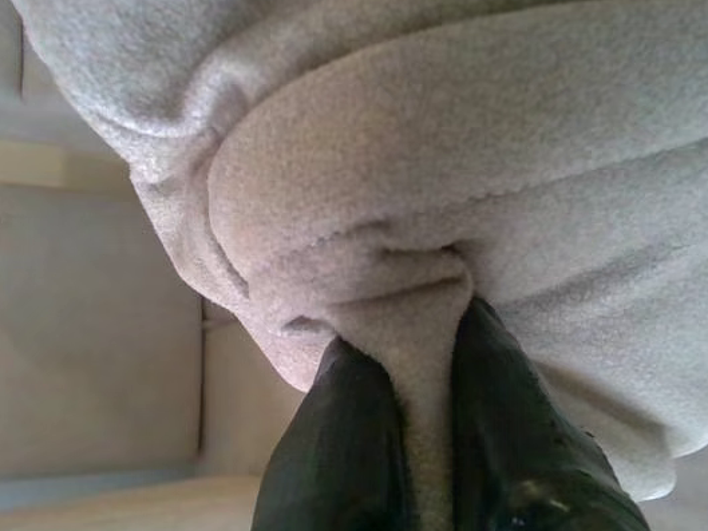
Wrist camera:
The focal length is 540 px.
How much more distant than the spot at x=238, y=26 is the spot at x=606, y=424? I need it in inches. Reply in plain English.
The depth gap between the spot at x=238, y=26 and the farther spot at x=606, y=424 is 2.1 inches.
What's the distance from my viewpoint to the spot at x=52, y=524? I need it in inches. Reply in plain English.
The spot at x=52, y=524 sits 28.2 inches from the camera.
The spot at x=257, y=292 or the spot at x=15, y=451, farther from camera? Reply in plain English.
Of the spot at x=257, y=292 and the spot at x=15, y=451, the one sitting further away is the spot at x=15, y=451.
Measure how far the spot at x=106, y=30 and the spot at x=257, y=292 are from each other. I need it in inches. Reply in plain English.
The spot at x=106, y=30 and the spot at x=257, y=292 sit about 1.6 inches from each other.
The spot at x=296, y=265: less than 2 inches from camera? Write 1 for yes and 0 for no.
0
how far away is the spot at x=106, y=30 from the camera in this shot
I need it in inches. Reply in plain English.
Measured from the camera, the spot at x=106, y=30 is 2.8 inches away.
I'm wondering how far the spot at x=296, y=265 is from the spot at x=606, y=424. I need it in inches. Reply in plain English.
The distance from the spot at x=606, y=424 to the spot at x=296, y=265 is 3.6 inches.
